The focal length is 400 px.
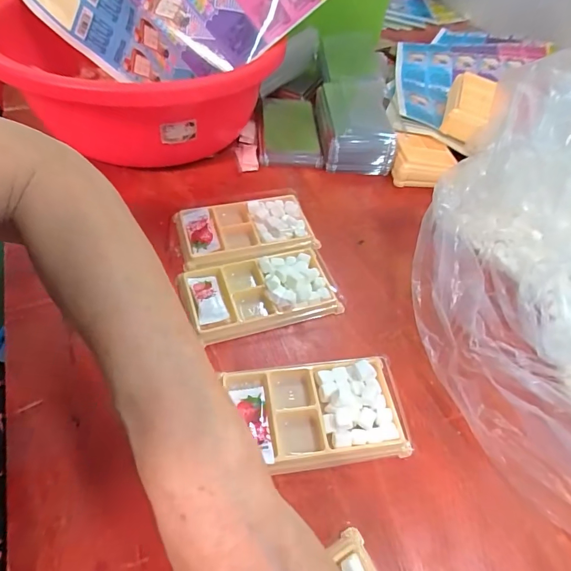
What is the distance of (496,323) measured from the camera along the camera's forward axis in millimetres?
356

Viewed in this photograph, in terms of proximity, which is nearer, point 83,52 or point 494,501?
point 494,501

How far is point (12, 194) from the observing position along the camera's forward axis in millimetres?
207

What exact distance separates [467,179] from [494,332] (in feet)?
0.469

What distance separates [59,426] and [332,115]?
18.28 inches

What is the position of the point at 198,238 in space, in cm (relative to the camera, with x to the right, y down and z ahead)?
(-8.5, -4.6, 39.6)

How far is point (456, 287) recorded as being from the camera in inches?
14.31

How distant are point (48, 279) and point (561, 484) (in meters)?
0.335

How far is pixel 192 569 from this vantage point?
0.165 metres

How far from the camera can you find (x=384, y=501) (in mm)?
275

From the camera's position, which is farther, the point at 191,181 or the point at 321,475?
the point at 191,181

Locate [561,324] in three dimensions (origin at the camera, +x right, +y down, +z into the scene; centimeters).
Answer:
(24.9, 3.5, 36.4)

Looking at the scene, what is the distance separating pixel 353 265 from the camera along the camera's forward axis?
401 mm

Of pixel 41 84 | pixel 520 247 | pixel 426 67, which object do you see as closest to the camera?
pixel 41 84

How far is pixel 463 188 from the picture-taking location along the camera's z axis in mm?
379

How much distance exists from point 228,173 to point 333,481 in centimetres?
34.5

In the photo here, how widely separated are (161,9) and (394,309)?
0.371 m

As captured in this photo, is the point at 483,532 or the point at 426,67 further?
the point at 426,67

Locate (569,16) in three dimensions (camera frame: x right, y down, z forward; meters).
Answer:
(0.456, -0.433, 0.647)

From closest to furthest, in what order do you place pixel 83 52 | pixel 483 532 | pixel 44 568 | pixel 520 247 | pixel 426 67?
1. pixel 44 568
2. pixel 483 532
3. pixel 520 247
4. pixel 83 52
5. pixel 426 67

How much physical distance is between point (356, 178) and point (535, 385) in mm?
293

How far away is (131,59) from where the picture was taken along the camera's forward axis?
0.451 m

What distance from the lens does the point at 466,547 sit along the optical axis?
10.21 inches
